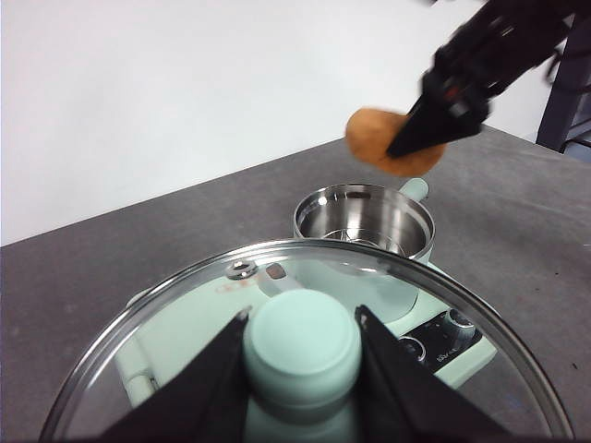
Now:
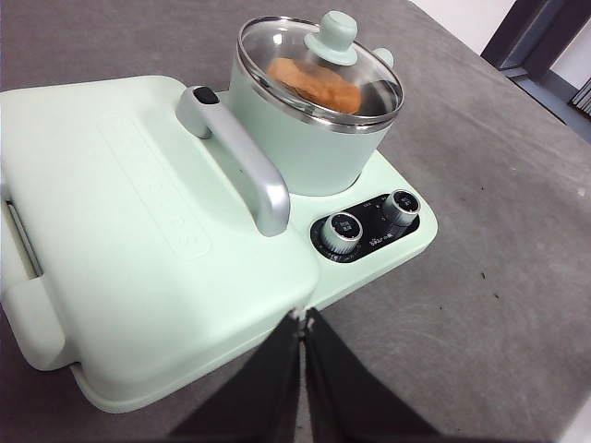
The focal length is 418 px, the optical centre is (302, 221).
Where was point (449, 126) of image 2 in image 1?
[508, 218]
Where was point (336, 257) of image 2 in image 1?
hidden
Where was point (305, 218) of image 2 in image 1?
hidden
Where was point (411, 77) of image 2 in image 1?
[460, 181]
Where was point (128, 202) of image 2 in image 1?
hidden
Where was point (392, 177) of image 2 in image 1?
hidden
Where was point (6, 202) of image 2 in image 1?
[148, 378]
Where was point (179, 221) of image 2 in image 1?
hidden
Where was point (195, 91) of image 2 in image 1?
hidden
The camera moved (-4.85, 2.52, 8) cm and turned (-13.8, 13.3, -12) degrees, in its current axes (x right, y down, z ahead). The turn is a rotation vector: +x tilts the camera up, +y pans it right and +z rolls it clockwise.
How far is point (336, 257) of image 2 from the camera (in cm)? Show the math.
In image 1: hidden, so can't triangulate
Estimated depth ~ 35.8 cm
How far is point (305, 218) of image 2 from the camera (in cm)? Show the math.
In image 1: hidden, so can't triangulate
Estimated depth ~ 38.1 cm
